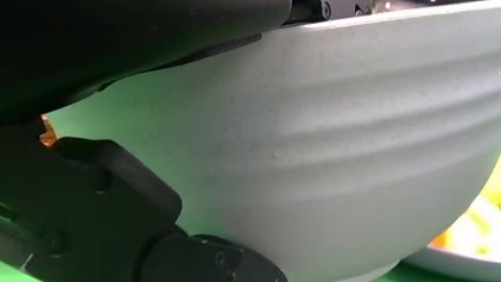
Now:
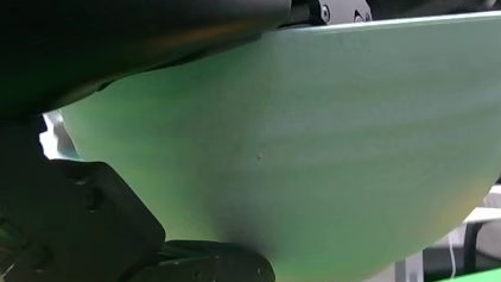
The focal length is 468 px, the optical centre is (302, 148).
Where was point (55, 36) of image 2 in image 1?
on the gripper
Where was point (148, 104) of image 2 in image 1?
moved
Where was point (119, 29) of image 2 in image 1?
on the gripper
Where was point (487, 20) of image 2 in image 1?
moved
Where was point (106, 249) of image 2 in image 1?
on the gripper
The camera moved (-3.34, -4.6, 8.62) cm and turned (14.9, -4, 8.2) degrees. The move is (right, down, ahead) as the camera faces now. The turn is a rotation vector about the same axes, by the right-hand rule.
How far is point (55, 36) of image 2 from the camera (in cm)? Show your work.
Same point in image 1: it moves with the camera, so can't triangulate
Depth by eye ~ 6.8 cm
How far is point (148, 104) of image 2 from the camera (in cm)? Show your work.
Same point in image 1: it moved, so can't triangulate
Depth by eye ~ 12.4 cm
